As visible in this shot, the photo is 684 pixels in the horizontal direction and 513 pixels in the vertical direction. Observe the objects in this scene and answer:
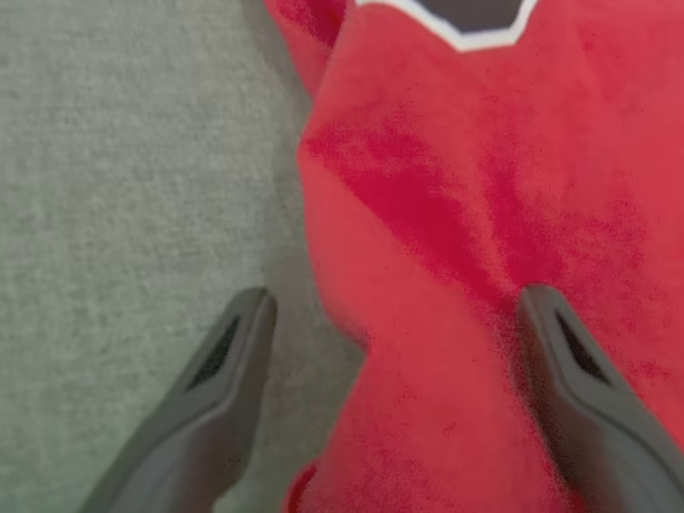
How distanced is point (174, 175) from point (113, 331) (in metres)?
0.035

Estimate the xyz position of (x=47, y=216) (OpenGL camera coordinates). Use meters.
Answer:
(-0.053, 0.007, -0.113)

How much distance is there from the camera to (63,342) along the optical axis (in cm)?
10.2

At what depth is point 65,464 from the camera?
0.093m

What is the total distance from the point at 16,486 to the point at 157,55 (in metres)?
0.095

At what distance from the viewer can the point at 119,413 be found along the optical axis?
0.098m

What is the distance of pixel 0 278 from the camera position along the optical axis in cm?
10.5

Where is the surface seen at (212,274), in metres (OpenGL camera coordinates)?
(-0.024, -0.003, -0.114)

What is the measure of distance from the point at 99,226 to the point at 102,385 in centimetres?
3.1

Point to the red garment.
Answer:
(580, 195)

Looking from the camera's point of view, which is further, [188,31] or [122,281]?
[188,31]

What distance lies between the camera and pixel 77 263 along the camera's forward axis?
0.109 metres

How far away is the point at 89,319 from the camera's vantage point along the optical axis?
0.343 ft

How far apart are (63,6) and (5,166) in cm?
5.1

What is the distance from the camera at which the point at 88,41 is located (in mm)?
140

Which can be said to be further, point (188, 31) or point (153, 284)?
point (188, 31)

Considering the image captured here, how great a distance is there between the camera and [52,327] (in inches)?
4.04
